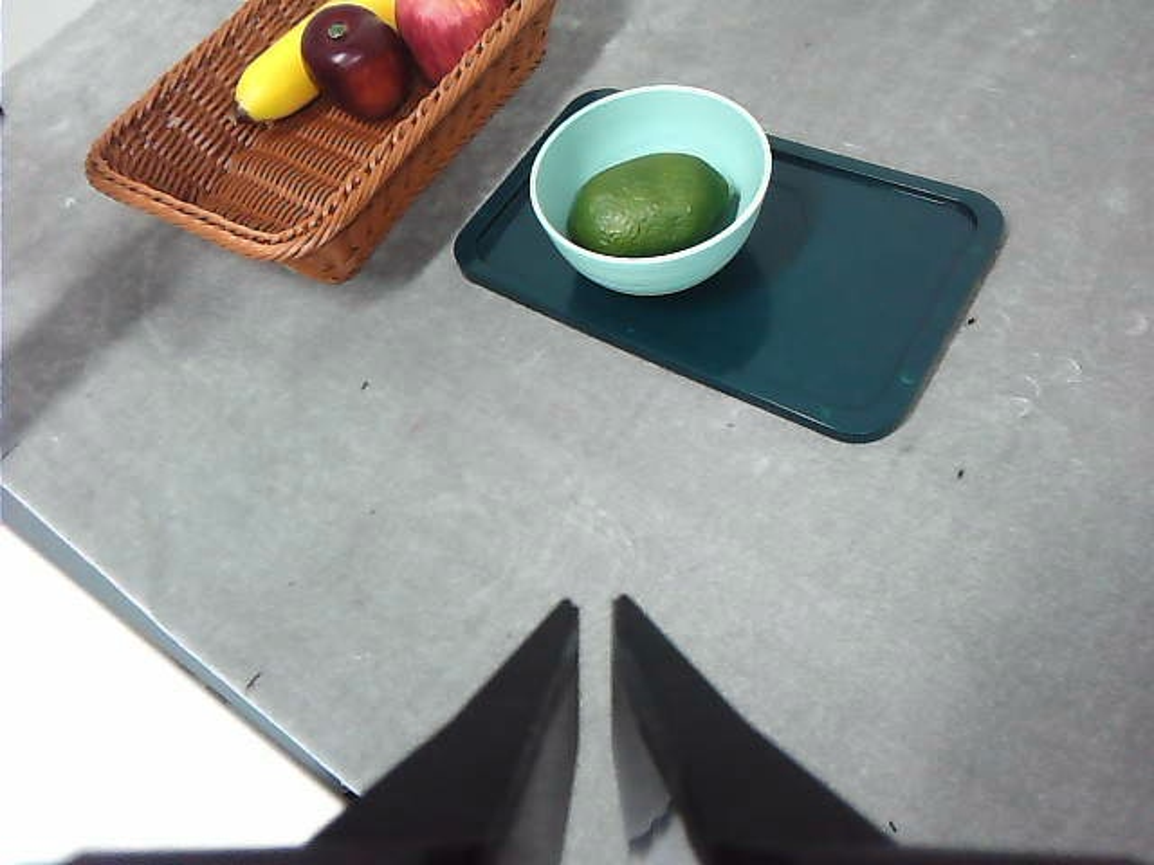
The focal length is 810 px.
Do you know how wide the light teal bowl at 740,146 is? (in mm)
about 117 mm
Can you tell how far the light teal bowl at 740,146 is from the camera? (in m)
about 0.41 m
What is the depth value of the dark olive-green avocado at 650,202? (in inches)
about 16 in
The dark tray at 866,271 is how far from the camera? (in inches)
about 17 in
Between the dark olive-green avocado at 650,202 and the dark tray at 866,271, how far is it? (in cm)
about 12 cm
